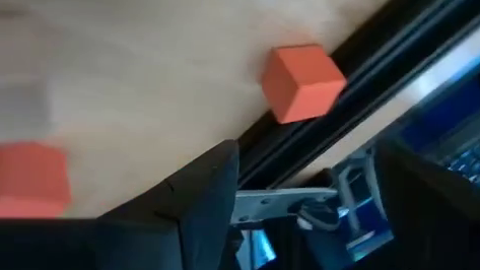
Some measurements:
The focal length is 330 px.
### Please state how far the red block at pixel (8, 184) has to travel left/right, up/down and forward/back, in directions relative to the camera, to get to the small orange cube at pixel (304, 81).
right 12.1 centimeters; up 4.2 centimeters; forward 3.6 centimeters

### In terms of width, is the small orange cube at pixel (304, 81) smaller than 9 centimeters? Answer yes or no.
yes

